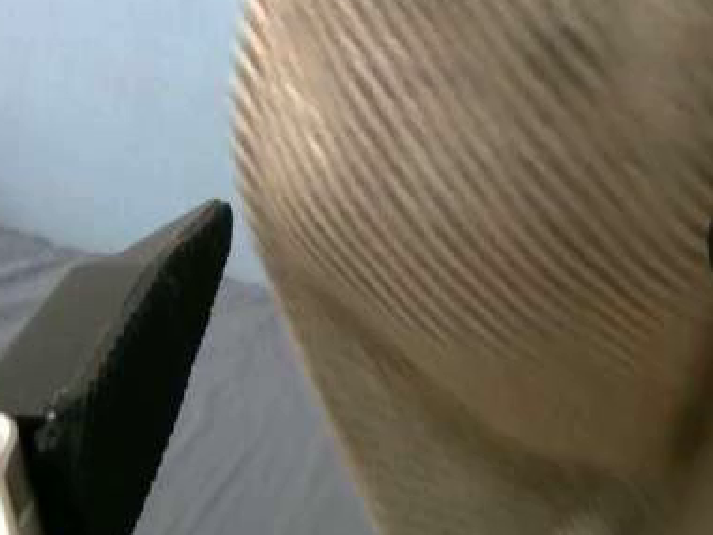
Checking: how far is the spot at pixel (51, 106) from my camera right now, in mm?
975
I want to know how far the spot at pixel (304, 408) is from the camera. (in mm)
631
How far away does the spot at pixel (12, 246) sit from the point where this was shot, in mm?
925
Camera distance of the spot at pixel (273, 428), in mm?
605
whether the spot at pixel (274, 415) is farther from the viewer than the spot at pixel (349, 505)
yep
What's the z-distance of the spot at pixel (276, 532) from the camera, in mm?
504
